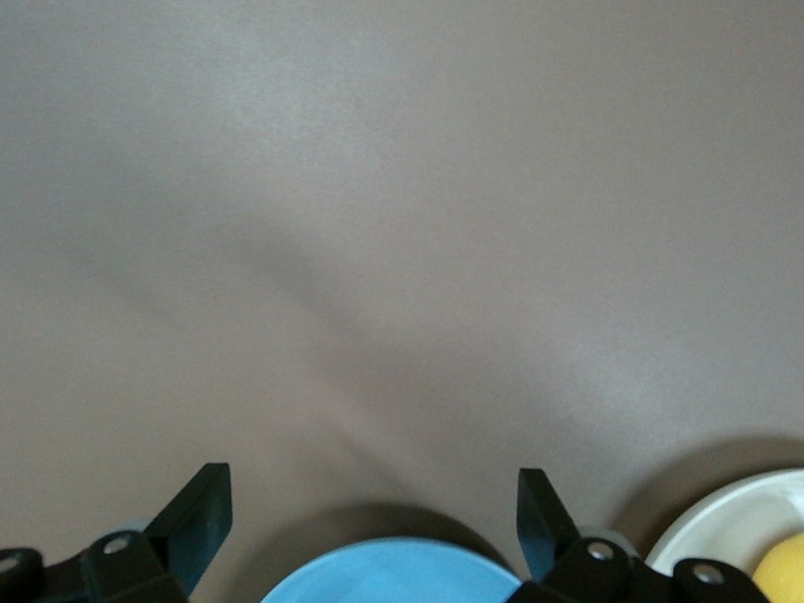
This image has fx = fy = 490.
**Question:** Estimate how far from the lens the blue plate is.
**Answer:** 0.284 metres

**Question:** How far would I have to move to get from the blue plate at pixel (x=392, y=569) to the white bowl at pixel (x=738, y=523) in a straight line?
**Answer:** 0.204 metres

